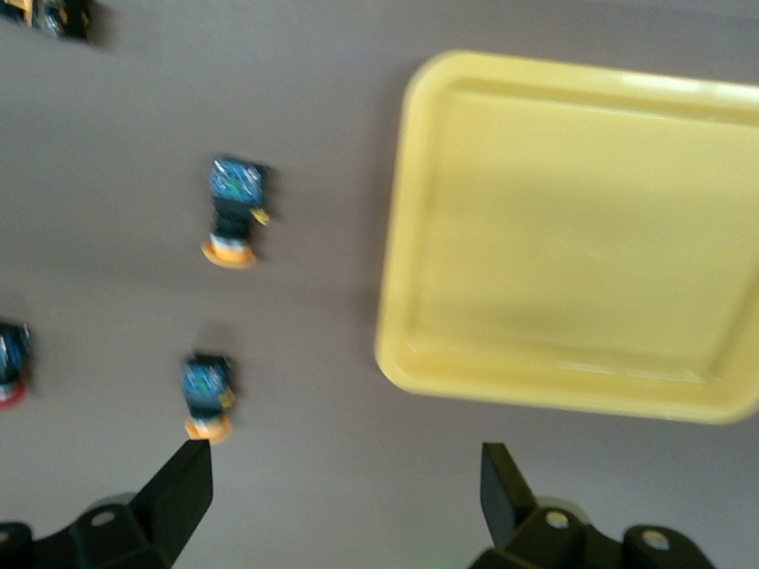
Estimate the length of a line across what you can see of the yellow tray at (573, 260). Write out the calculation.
True span ≈ 26.4 cm
Edges: (564, 407), (598, 69)
Span in pixels = √((598 - 564)² + (407 - 69)²) = 340 px
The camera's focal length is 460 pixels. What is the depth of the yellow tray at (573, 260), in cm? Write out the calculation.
Distance from the camera = focal length × true span / span in pixels = 460 × 26.4 / 340 = 35.7 cm
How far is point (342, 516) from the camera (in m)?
0.50
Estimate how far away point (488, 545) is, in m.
0.51
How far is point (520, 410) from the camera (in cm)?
43.2
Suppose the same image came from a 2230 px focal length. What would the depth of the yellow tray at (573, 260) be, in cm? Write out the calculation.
Distance from the camera = focal length × true span / span in pixels = 2230 × 26.4 / 340 = 173.2 cm
